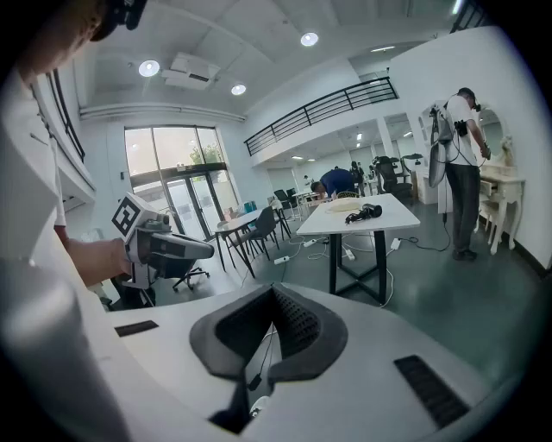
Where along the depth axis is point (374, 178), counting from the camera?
about 11.7 feet
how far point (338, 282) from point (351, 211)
about 2.6 feet
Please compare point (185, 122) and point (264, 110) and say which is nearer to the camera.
point (185, 122)
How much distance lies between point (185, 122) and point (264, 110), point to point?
about 10.9 feet
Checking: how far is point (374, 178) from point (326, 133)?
about 7.3 feet
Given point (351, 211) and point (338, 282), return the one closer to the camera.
point (351, 211)
